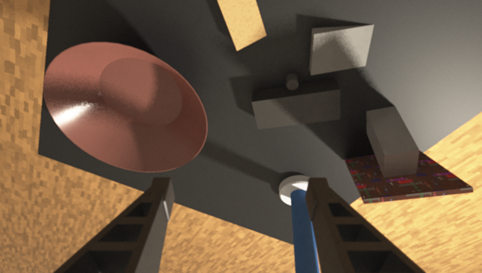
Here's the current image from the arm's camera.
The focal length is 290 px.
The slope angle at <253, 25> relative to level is 26 degrees.
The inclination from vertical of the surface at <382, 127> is 0 degrees.
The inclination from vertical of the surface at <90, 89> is 41 degrees.
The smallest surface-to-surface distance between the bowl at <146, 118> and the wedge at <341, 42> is 17.2 centimetres.
